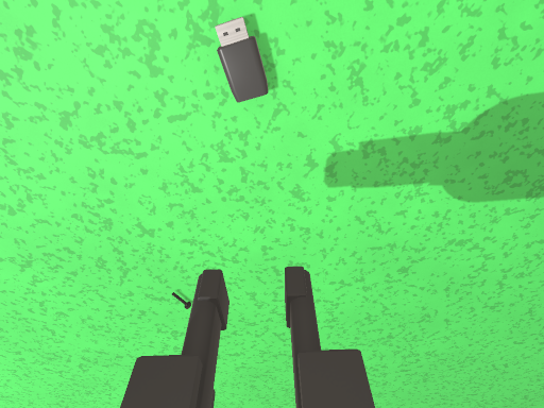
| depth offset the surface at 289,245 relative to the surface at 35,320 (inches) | -2.6 |
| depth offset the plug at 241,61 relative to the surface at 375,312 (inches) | -6.2 |
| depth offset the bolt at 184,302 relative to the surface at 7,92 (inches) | 4.6 |
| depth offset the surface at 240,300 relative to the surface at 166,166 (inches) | 3.7 |
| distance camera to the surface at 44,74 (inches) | 5.9 |
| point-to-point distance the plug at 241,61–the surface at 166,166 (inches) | 3.4 |
